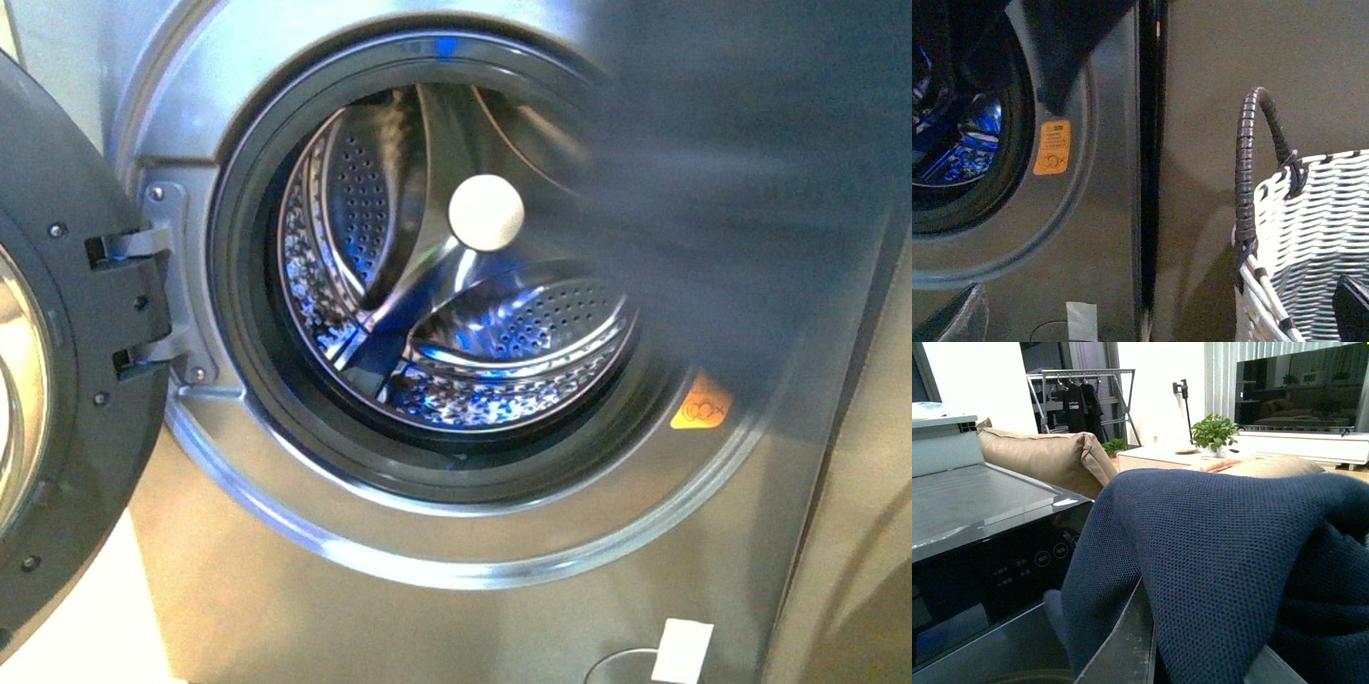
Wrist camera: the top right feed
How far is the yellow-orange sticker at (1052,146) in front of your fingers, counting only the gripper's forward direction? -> 34.5 centimeters
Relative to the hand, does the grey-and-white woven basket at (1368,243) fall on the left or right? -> right
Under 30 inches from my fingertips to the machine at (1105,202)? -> yep
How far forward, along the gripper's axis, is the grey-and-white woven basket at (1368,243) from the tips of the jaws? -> 29.4 centimeters
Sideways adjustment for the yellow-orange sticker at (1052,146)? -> left 7.8 centimeters
